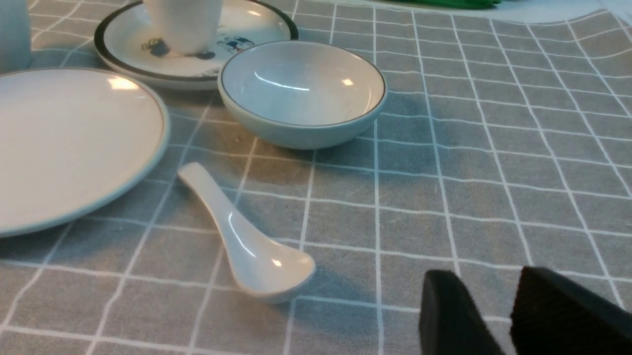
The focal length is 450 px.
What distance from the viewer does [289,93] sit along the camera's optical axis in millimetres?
379

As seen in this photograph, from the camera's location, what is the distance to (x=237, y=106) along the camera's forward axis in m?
0.307

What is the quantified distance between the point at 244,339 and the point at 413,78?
1.016ft

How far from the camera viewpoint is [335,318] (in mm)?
241

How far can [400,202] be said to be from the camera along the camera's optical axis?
0.311 meters

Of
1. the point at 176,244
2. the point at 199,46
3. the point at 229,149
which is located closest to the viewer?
the point at 176,244

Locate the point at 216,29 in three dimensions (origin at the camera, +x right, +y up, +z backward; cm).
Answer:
(-10.1, 14.6, -41.8)

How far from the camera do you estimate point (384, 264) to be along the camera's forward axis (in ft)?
0.885

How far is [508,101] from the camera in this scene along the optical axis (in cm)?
42.1

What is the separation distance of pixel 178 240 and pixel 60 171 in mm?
97

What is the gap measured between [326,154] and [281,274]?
12.9 cm

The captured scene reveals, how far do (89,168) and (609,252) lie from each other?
343 millimetres

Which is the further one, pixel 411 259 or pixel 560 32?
pixel 560 32

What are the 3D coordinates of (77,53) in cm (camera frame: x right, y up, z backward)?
(-23.4, 12.5, -42.6)

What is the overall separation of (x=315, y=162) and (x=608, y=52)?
403mm

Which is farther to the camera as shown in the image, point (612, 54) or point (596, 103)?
point (612, 54)

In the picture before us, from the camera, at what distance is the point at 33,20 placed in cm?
46.9

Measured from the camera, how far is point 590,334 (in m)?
0.084

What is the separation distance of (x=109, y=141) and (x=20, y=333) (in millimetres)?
141

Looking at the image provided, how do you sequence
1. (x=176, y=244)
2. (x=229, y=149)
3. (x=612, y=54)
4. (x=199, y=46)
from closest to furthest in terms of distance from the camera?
(x=176, y=244), (x=229, y=149), (x=199, y=46), (x=612, y=54)

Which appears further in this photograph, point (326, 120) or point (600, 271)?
point (326, 120)

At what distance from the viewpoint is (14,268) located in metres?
0.250

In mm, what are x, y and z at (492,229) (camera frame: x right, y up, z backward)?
(111, -29, -297)
